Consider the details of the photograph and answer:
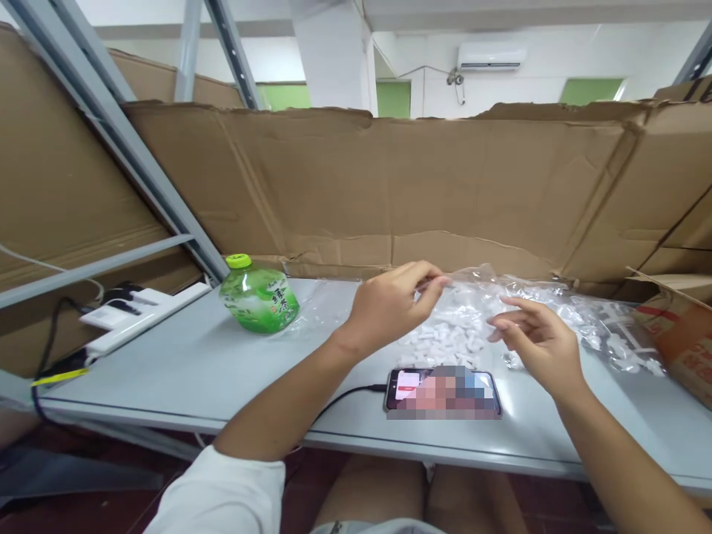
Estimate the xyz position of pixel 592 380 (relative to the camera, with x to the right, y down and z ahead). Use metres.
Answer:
(0.380, 0.247, 0.303)

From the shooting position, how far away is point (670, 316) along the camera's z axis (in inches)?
11.13

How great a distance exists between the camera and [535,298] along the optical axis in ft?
1.300

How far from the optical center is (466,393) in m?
0.291

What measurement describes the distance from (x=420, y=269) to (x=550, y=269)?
455mm

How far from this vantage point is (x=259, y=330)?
0.496 m

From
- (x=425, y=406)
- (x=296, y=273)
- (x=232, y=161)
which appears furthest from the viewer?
(x=296, y=273)

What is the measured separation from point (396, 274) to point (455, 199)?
338 millimetres

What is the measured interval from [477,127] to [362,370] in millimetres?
553

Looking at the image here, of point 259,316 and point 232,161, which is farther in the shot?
point 232,161

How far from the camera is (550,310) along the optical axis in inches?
7.86

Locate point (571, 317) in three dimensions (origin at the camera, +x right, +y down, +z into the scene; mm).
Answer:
(397, 127, 357)

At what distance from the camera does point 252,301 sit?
436 mm

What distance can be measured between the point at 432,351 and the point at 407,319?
0.707 feet

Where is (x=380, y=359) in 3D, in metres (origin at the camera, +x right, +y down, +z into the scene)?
(0.042, 0.203, 0.390)

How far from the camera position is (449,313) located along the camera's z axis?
43.9 centimetres

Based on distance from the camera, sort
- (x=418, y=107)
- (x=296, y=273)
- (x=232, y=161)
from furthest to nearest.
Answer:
(x=418, y=107)
(x=296, y=273)
(x=232, y=161)

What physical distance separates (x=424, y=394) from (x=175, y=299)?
1.913ft

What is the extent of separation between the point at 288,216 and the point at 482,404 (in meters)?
0.603

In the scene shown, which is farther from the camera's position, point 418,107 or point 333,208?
point 418,107

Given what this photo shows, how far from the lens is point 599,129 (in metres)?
0.285

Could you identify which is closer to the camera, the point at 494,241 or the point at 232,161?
the point at 494,241

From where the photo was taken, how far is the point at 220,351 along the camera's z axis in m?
0.514
